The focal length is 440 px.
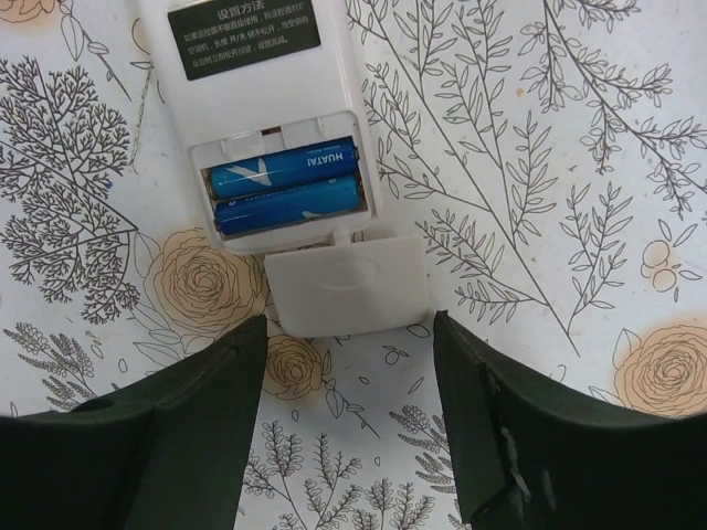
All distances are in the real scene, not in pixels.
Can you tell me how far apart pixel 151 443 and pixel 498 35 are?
0.14m

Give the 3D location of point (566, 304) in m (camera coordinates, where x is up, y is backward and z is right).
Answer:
(-0.012, -0.151, 0.074)

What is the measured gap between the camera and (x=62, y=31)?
0.418 ft

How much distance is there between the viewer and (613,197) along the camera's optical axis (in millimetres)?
141

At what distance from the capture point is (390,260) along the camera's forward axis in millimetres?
133

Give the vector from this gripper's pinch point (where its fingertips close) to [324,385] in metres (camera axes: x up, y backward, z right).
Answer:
(-0.024, -0.010, -0.010)

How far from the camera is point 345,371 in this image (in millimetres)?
158

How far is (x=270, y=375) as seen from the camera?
159 millimetres

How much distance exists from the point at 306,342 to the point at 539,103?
109 mm

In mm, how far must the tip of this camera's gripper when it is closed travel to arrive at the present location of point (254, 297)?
34

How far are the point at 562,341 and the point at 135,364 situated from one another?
0.508 ft

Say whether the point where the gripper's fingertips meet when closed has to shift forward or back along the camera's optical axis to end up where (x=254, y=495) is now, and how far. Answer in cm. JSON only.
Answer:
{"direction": "forward", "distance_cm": 2.4}

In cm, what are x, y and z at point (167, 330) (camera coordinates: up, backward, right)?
(-2.2, -15.4, -6.6)

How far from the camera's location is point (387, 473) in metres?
0.17

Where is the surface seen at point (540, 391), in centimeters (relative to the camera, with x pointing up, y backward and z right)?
(-2.4, -8.4, 3.6)

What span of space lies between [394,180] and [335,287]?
39mm

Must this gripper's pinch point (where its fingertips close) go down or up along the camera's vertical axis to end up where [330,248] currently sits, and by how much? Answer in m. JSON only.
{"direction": "up", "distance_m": 0.025}

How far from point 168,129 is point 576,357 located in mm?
159

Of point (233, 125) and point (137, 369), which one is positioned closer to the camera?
point (233, 125)

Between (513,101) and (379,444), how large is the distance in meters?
0.13

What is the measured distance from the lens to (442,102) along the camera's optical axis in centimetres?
13.3

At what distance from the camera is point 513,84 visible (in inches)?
5.17

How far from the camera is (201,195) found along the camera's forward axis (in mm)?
127

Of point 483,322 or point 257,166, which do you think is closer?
point 257,166
